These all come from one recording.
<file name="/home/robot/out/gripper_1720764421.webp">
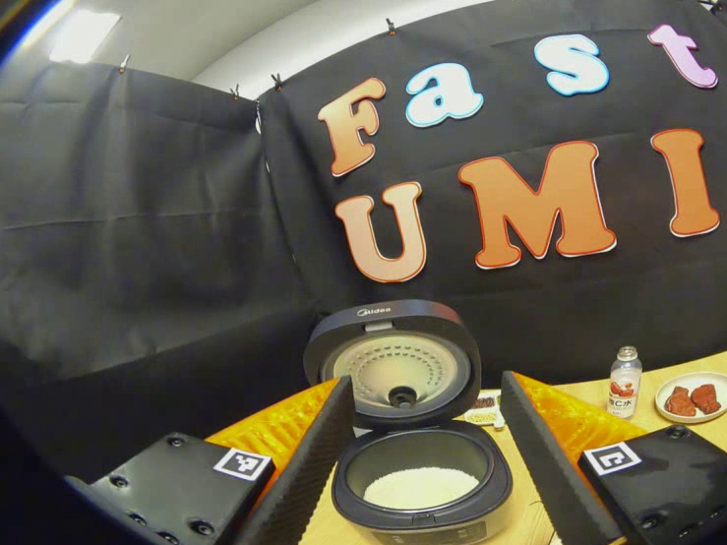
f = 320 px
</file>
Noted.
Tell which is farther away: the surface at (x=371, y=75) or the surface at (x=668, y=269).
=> the surface at (x=371, y=75)
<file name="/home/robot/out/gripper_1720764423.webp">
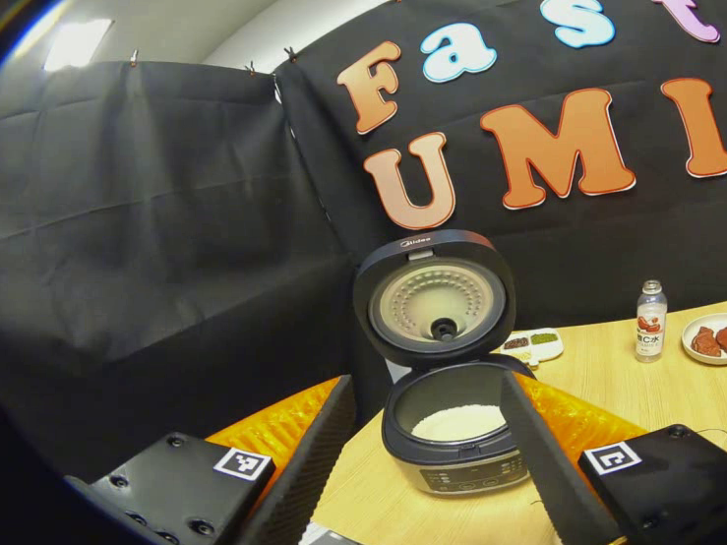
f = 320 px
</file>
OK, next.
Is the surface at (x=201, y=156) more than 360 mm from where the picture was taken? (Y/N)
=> Y
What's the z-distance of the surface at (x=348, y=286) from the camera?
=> 1178 mm
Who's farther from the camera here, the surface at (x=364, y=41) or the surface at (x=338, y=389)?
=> the surface at (x=364, y=41)
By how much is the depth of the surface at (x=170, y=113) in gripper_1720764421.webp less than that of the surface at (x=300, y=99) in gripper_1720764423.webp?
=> 312 mm
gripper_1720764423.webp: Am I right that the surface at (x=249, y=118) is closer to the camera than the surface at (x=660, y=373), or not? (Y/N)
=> N
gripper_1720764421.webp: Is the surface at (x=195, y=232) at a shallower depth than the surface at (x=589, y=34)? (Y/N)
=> N
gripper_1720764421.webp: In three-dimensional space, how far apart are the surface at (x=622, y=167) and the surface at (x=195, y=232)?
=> 1126 mm
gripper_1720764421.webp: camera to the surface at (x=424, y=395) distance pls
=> 420 mm
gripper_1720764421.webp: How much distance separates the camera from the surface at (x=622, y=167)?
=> 467 mm
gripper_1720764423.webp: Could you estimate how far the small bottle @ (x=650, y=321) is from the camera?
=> 391 mm
